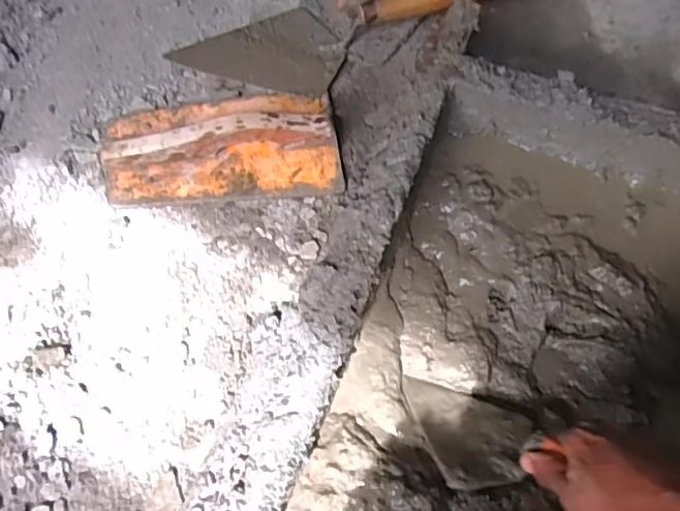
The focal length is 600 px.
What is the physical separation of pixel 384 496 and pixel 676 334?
1.146 ft

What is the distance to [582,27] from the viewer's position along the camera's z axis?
2.679ft

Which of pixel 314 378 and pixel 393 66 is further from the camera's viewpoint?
pixel 393 66

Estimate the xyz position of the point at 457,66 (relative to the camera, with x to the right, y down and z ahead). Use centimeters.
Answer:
(12.7, -20.4, 64.3)

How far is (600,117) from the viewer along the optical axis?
0.610 m

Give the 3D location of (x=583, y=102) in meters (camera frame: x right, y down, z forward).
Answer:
(0.252, -0.158, 0.616)

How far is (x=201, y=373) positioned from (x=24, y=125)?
1.328ft

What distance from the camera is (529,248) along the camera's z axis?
0.636 metres

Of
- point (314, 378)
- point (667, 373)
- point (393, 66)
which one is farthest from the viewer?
point (393, 66)

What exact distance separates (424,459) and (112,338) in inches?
13.76

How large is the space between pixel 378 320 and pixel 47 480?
362mm

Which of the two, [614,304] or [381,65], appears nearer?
[614,304]

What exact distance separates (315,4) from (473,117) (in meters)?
0.300

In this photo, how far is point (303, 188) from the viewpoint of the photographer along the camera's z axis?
693 mm

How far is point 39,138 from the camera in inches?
29.25

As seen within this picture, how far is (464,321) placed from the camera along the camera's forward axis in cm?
62.7

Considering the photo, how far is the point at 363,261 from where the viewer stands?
0.554 metres

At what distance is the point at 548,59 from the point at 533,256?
303 mm

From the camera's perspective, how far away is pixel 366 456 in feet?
1.736

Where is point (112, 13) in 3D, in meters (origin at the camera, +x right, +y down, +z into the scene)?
(-0.316, -0.334, 0.825)

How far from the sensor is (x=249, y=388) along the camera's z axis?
0.601 m

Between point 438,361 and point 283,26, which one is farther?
point 283,26

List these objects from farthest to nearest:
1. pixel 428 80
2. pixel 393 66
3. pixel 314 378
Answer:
1. pixel 393 66
2. pixel 428 80
3. pixel 314 378
